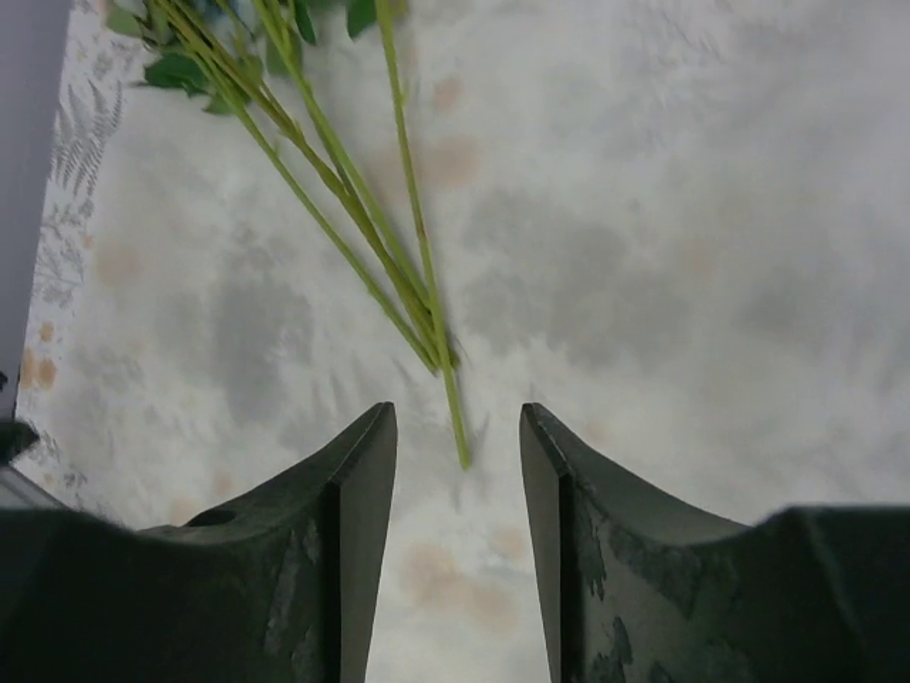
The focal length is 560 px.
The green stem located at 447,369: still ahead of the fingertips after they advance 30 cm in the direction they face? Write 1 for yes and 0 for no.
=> 0
